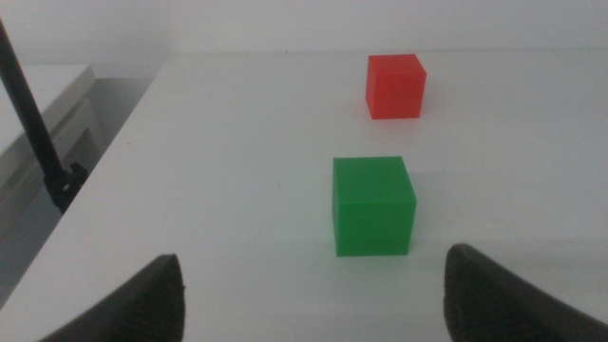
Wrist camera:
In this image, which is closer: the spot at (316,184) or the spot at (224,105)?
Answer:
the spot at (316,184)
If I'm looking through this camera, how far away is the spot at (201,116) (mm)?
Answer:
476 millimeters
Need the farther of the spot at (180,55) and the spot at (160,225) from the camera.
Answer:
the spot at (180,55)
